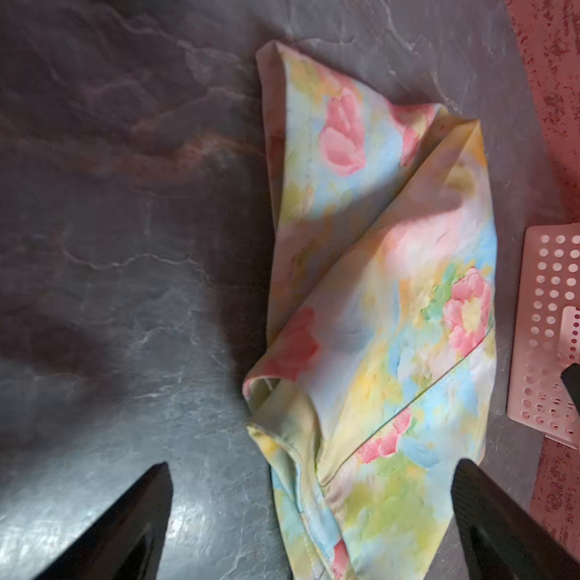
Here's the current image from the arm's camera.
Q: Checking alignment with the pink perforated basket at pixel [574, 266]: does the arm go left or right?
A: Right
Q: Give the along-axis distance from the fingertip plane to the pink perforated basket at pixel [574, 266].
A: 28.0cm
